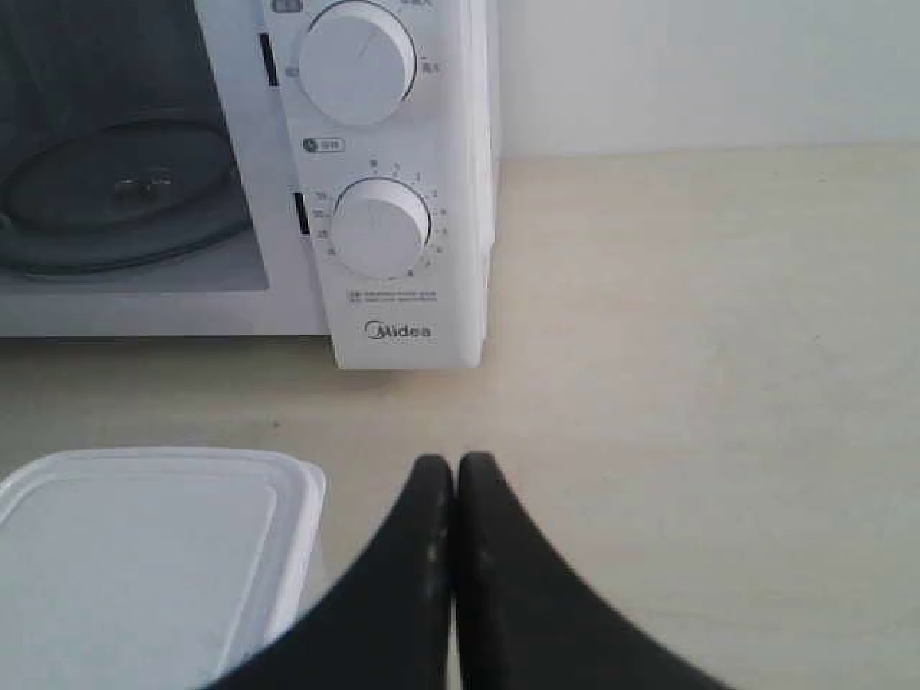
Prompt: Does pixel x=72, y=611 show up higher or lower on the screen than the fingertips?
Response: lower

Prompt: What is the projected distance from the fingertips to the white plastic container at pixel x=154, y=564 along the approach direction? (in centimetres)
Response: 11.0 centimetres

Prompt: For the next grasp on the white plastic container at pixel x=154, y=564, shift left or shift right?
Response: left

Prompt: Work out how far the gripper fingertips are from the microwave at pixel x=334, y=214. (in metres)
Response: 0.234 metres

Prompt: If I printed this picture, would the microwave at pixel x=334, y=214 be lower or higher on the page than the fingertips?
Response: higher

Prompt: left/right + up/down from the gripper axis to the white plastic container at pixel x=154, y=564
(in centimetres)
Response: left by 10.8 centimetres, down by 10.2 centimetres

